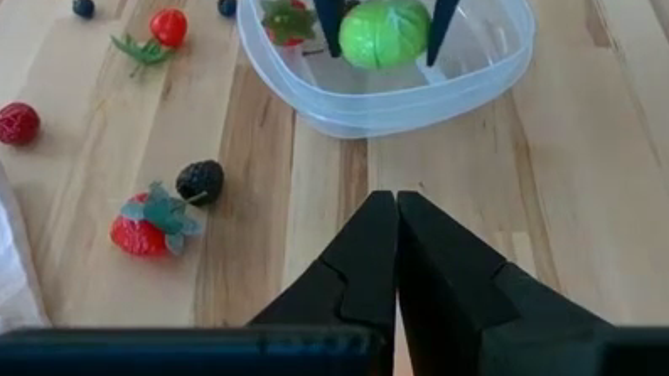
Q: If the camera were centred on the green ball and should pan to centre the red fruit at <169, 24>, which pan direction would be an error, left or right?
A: Right.
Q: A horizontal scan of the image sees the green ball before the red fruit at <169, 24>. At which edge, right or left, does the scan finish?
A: Left.
